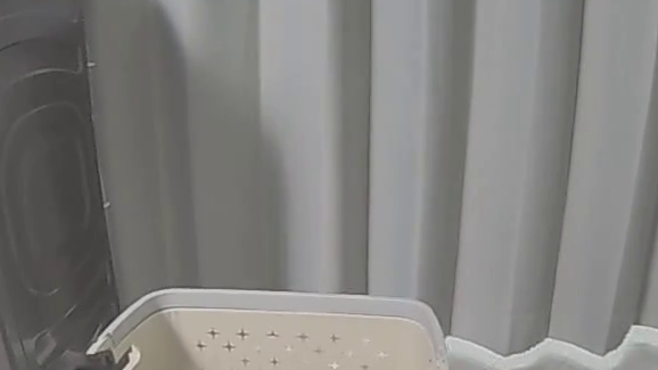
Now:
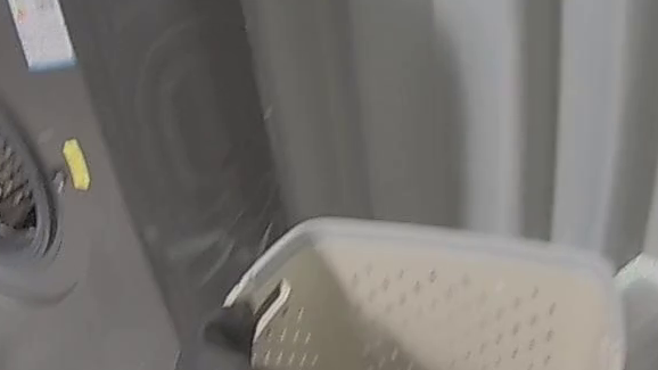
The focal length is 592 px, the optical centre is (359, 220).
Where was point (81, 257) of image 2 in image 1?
out of view
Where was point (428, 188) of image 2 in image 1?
[254, 277]
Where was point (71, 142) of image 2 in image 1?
out of view
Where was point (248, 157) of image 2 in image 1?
[88, 244]
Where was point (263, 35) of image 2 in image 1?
[102, 134]
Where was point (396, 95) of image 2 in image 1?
[225, 192]
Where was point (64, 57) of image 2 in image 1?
out of view
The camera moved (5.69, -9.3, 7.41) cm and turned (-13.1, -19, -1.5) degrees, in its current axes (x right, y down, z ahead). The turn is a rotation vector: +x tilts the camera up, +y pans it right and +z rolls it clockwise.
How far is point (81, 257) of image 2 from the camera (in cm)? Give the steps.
In image 1: out of view, so can't triangulate
Depth by eye ≈ 74.8 cm
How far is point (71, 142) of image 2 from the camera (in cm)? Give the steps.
In image 1: out of view, so can't triangulate
Depth by eye ≈ 63.7 cm
